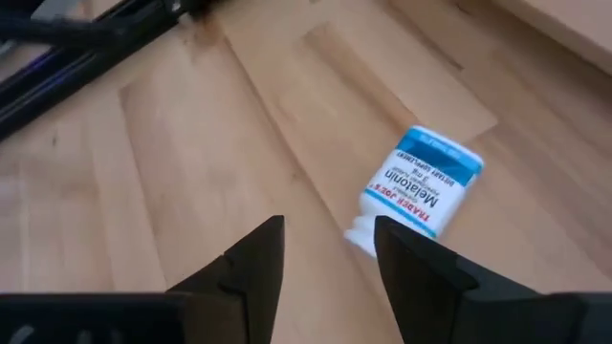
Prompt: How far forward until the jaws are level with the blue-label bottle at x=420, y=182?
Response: I'd say 6.8 cm.

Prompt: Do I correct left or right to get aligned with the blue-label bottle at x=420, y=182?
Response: Hmm, right.

